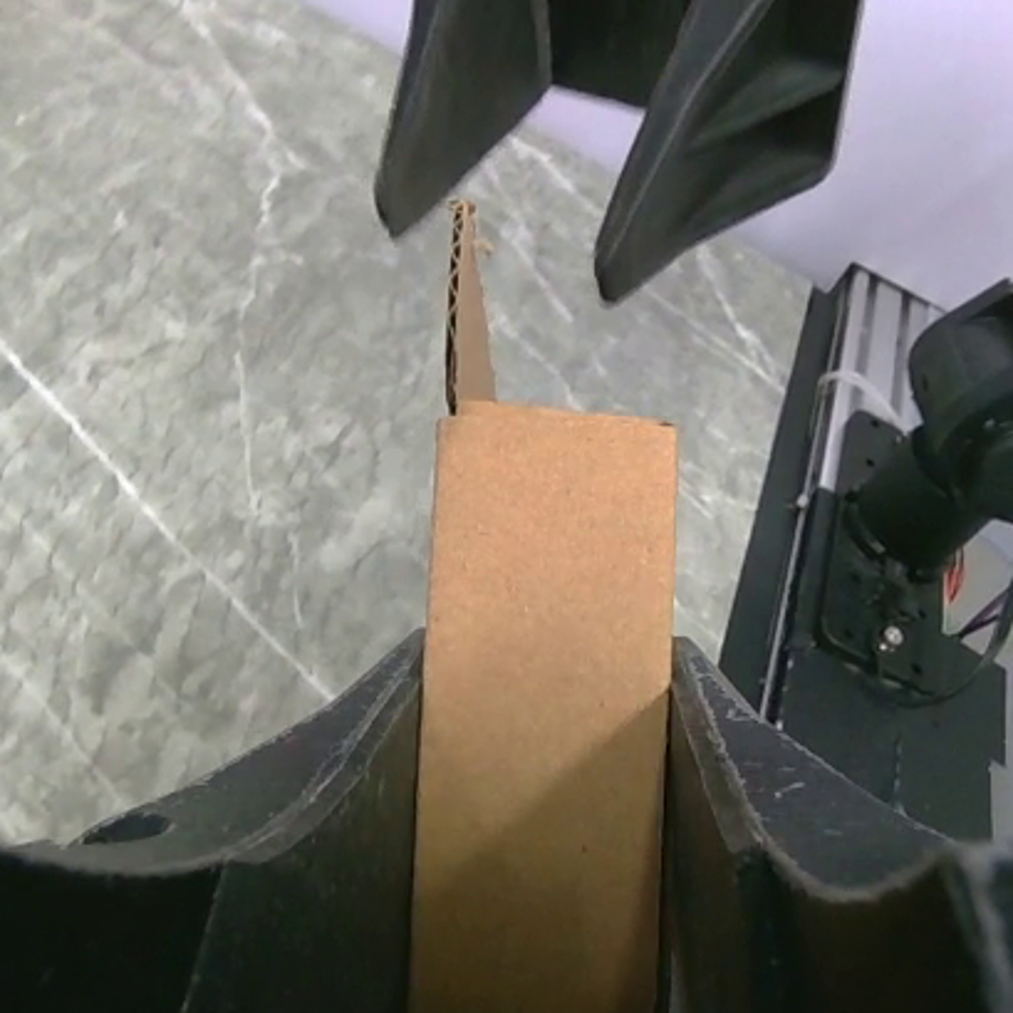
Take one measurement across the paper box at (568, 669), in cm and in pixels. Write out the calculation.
True span ~ 3.0 cm
Edges: (423, 665), (671, 672)
Apparent span = sqrt((671 - 423)**2 + (672 - 665)**2) = 248 px
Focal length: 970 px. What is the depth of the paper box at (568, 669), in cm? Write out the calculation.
Distance = focal length * true span / apparent span = 970 * 3.0 / 248 = 11.7 cm
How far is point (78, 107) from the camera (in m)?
0.513
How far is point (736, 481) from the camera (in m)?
0.535
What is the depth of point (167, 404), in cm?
41.6
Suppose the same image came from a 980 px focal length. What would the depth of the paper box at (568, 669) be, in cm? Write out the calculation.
Distance = focal length * true span / apparent span = 980 * 3.0 / 248 = 11.9 cm
